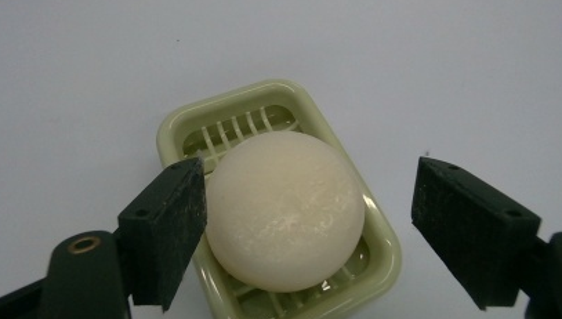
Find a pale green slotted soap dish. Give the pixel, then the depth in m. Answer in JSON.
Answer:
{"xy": [192, 123], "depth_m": 0.158}

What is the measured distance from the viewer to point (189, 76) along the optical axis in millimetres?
206

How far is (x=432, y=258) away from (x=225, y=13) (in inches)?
8.83

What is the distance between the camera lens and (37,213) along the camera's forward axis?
0.517 ft

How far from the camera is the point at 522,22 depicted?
0.835 ft

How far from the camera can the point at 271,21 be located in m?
0.24

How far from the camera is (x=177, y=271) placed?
2.97 inches

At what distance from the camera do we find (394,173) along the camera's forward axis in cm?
18.3

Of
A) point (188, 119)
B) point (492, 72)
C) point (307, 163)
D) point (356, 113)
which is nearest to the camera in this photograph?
point (307, 163)

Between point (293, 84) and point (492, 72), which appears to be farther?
point (492, 72)

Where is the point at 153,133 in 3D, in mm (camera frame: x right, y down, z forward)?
(-79, -16, 184)

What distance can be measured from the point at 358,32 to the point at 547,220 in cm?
17.7

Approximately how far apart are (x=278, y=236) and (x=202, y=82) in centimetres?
13.4

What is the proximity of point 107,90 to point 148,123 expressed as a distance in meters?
0.04

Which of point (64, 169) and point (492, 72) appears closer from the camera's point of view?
point (64, 169)

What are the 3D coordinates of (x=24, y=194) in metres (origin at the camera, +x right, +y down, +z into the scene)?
(-0.141, 0.019, 0.162)

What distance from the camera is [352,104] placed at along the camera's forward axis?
0.20 metres

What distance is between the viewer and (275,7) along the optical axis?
0.798ft
